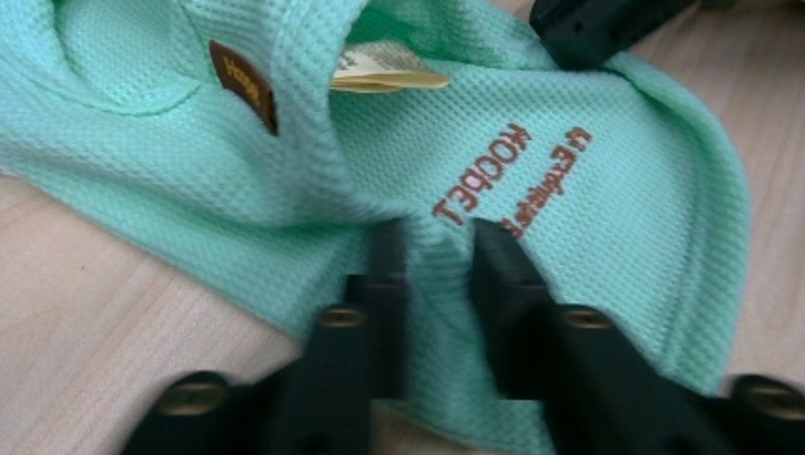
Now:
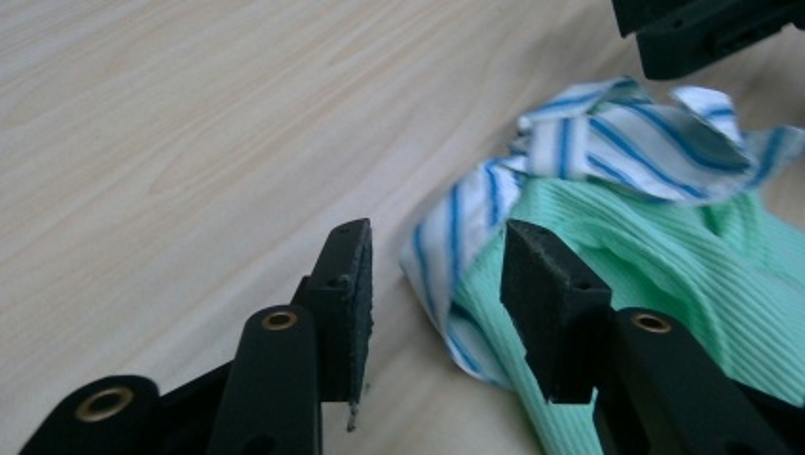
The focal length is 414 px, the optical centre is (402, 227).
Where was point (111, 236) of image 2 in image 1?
out of view
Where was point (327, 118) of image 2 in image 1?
out of view
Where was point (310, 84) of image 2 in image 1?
out of view
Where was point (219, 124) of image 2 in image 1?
out of view
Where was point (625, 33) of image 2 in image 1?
moved
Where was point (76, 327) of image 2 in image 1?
out of view
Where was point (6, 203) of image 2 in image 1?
out of view
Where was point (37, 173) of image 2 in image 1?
out of view
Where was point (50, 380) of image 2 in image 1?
out of view
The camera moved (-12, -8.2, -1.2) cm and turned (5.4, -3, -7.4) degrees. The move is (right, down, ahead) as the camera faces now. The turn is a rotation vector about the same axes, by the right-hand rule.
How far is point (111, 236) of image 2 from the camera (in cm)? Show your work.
Match in image 1: out of view, so can't triangulate
Depth by eye ~ 15.4 cm
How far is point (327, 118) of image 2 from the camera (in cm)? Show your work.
Match in image 1: out of view, so can't triangulate
Depth by eye ~ 18.8 cm
